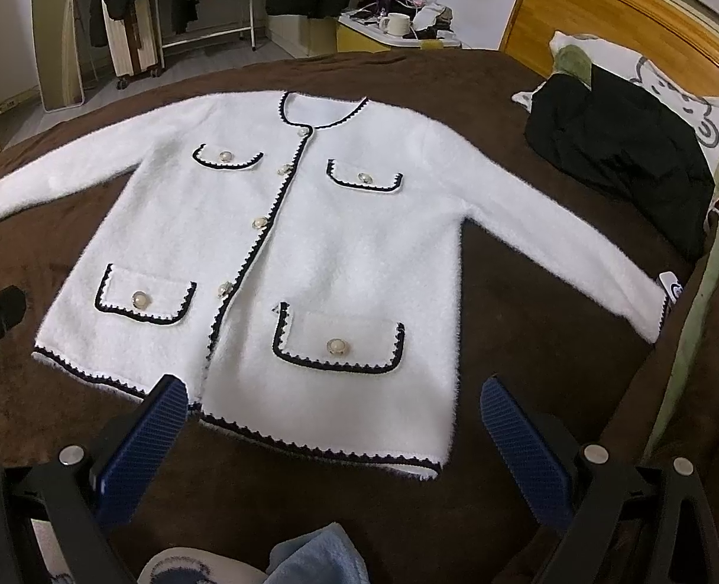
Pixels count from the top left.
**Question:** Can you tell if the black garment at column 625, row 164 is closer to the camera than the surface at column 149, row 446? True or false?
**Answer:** False.

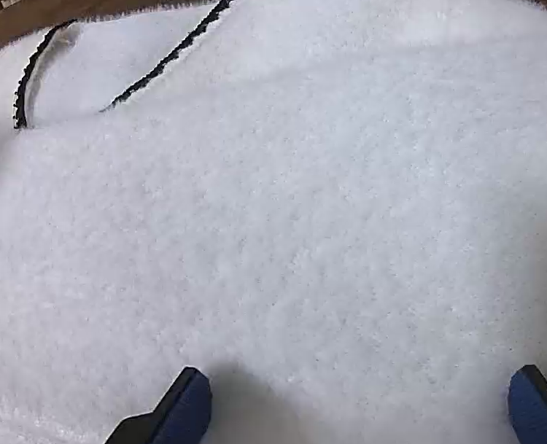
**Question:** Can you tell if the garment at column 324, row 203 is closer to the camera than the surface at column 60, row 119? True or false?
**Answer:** True.

